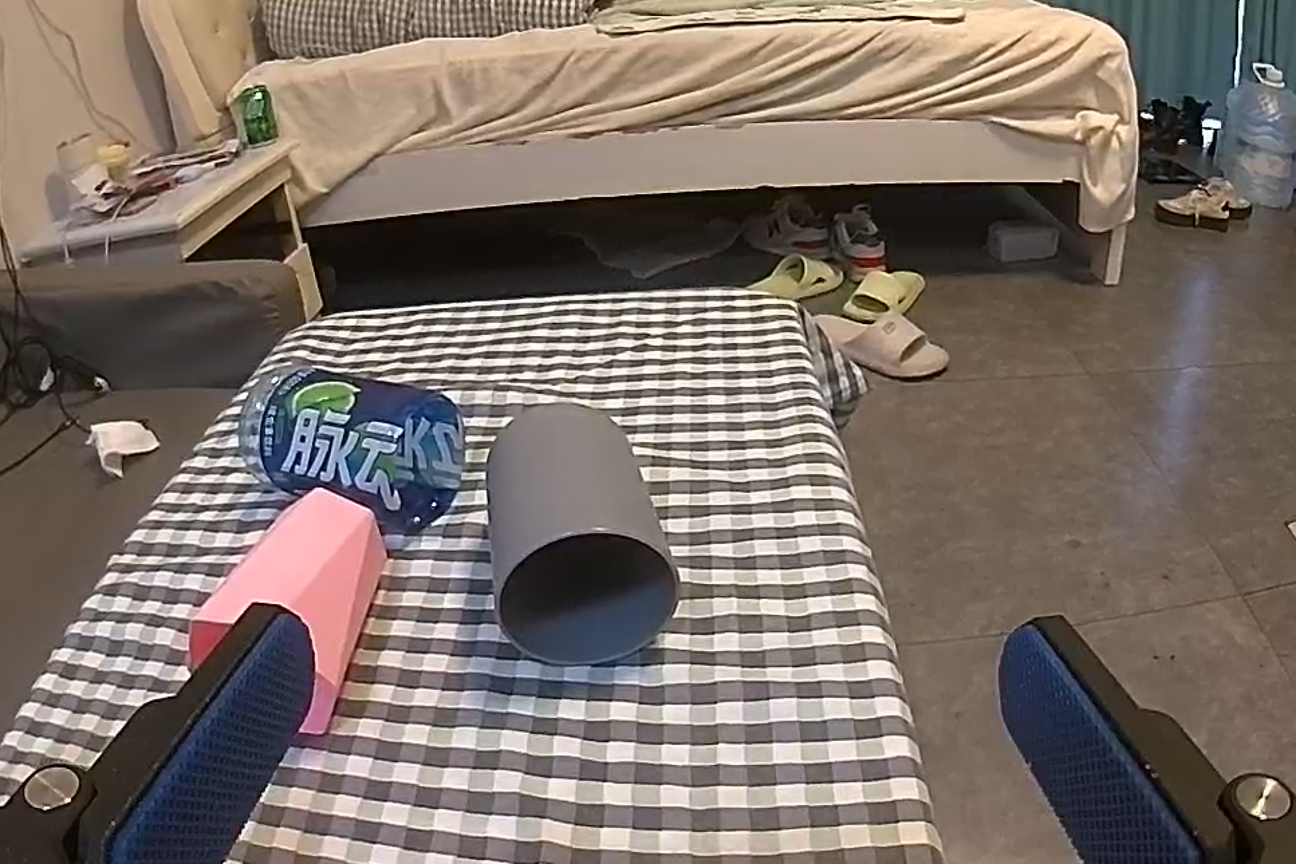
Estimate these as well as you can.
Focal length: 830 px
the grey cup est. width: 6.4 cm.
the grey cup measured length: 11.2 cm.
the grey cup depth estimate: 34.1 cm.
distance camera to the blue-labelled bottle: 36.7 cm.
